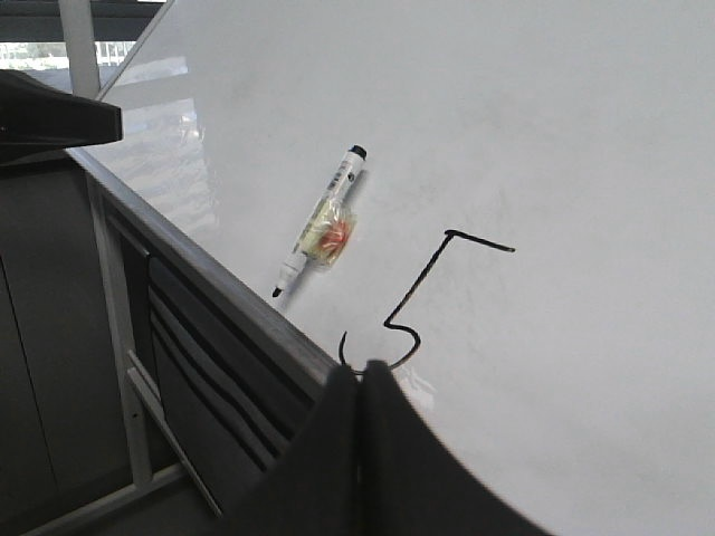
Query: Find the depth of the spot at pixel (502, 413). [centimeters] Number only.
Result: 29.3
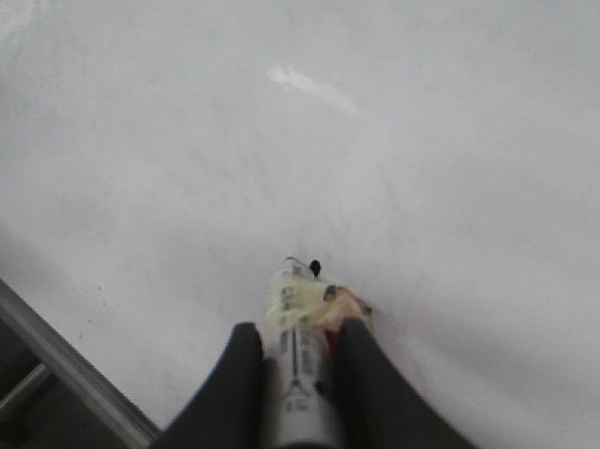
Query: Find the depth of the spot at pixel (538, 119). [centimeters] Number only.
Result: 15.7
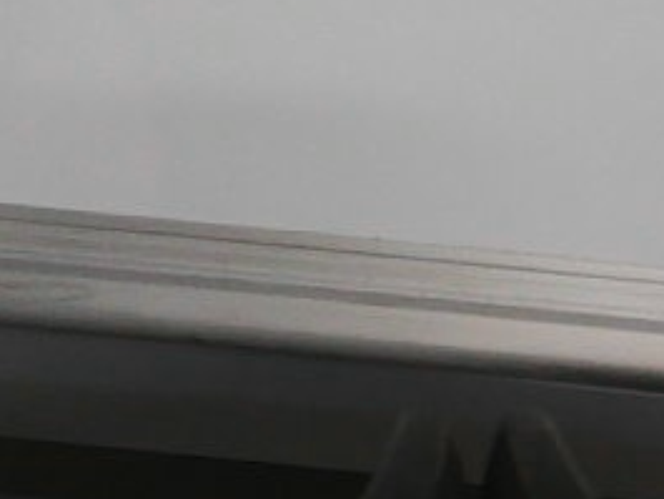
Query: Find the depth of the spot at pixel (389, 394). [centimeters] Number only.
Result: 21.5
